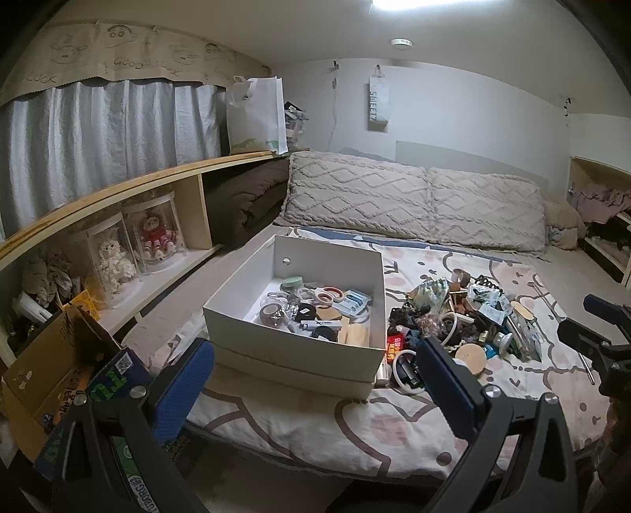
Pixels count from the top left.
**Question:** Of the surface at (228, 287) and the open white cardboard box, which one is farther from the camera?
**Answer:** surface at (228, 287)

